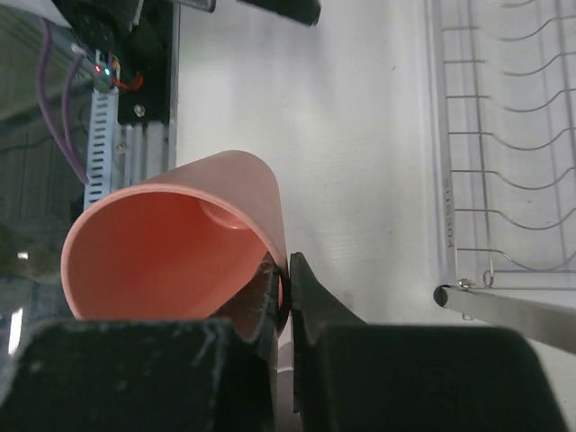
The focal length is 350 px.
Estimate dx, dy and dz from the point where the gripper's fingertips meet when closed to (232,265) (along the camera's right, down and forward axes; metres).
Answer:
(-0.032, 0.010, 0.056)

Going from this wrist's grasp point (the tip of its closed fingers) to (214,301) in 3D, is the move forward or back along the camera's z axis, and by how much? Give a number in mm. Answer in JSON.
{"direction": "forward", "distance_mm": 32}

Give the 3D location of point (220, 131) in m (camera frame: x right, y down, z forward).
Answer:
(-0.085, -0.107, 0.433)

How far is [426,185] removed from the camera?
382 millimetres

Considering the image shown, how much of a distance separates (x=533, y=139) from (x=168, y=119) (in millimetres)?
425

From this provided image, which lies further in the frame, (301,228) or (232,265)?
(301,228)

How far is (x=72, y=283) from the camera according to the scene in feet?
0.428

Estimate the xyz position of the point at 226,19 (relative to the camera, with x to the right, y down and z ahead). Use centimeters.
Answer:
(-8.3, -26.3, 45.8)

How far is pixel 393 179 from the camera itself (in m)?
0.389

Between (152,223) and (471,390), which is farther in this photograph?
(152,223)

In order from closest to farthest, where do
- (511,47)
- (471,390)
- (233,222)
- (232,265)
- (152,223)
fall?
(471,390) < (152,223) < (232,265) < (233,222) < (511,47)

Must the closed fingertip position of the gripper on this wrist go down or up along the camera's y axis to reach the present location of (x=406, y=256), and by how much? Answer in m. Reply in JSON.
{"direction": "down", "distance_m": 0.024}

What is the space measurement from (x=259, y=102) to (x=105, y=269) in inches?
13.06

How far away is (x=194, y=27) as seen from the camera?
0.465 meters

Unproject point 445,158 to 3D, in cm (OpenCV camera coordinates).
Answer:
(17.2, -6.6, 38.3)

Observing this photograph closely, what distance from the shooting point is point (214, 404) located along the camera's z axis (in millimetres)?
32

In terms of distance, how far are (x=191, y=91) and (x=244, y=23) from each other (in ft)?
0.369

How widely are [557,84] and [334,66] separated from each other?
24.4cm

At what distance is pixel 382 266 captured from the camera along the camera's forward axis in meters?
0.376

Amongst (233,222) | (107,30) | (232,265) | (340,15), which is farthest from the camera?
(340,15)

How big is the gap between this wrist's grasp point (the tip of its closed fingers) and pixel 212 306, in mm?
55

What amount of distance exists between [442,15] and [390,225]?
0.259 metres

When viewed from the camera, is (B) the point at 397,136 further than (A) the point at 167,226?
Yes

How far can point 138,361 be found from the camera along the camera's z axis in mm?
32

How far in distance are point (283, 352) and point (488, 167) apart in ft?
0.950

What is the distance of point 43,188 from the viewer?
56.6cm

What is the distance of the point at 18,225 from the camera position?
22.22 inches
